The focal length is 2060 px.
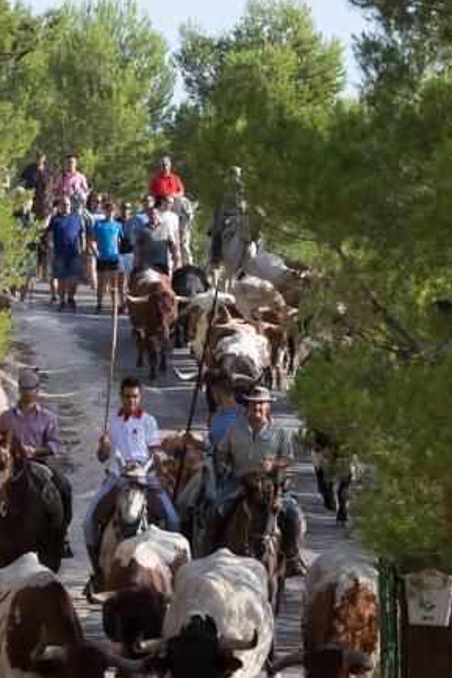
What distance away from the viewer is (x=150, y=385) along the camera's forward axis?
3478 centimetres

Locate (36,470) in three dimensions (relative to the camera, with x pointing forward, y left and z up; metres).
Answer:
(18.75, 1.73, -1.20)

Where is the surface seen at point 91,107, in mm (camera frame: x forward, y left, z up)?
(70854, 4645, 7995)

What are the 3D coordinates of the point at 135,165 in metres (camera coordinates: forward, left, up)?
(69.03, 3.05, 5.84)

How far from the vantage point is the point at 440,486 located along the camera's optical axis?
13038 millimetres

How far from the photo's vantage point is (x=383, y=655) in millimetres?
14630

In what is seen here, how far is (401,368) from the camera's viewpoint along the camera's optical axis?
43.4 feet

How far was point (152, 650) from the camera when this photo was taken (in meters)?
15.7

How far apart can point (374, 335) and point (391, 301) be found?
0.29 metres

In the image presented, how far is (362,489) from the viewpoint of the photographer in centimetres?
1398

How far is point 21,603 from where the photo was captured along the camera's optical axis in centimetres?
1617

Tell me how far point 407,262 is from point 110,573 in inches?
192

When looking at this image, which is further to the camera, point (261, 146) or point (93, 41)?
point (93, 41)

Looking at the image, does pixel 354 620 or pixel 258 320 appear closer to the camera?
pixel 354 620

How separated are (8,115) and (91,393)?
706 cm

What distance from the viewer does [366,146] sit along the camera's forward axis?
13.9m

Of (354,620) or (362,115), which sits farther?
(354,620)

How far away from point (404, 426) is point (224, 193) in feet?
8.05

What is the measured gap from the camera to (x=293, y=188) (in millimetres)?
13753

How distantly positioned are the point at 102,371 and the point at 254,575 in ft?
64.2

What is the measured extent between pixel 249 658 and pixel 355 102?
4.43 m

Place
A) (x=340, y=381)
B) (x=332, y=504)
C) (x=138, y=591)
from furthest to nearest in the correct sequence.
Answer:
(x=332, y=504) > (x=138, y=591) > (x=340, y=381)

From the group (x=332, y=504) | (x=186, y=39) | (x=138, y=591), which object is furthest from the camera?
(x=186, y=39)
